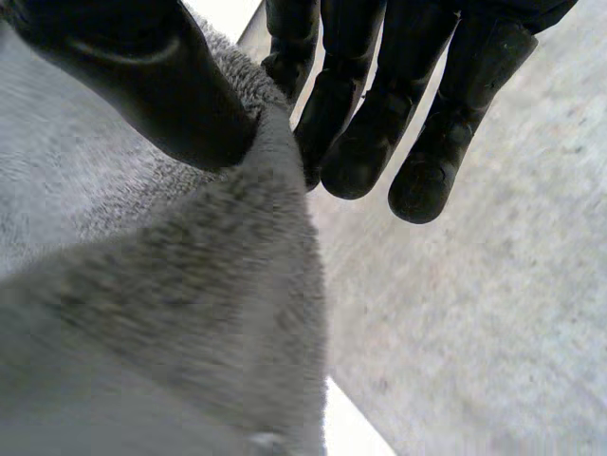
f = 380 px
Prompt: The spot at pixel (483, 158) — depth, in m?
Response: 0.629 m or so.

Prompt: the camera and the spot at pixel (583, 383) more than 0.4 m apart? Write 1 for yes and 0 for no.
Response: 1

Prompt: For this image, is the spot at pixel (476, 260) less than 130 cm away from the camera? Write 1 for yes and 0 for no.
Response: 1

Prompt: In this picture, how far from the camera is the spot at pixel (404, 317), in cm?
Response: Roughly 67.3 cm from the viewpoint.

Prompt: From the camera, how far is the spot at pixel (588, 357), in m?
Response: It's roughly 0.535 m from the lens.

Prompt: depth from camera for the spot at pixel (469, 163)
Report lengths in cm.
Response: Looks like 63.8 cm.

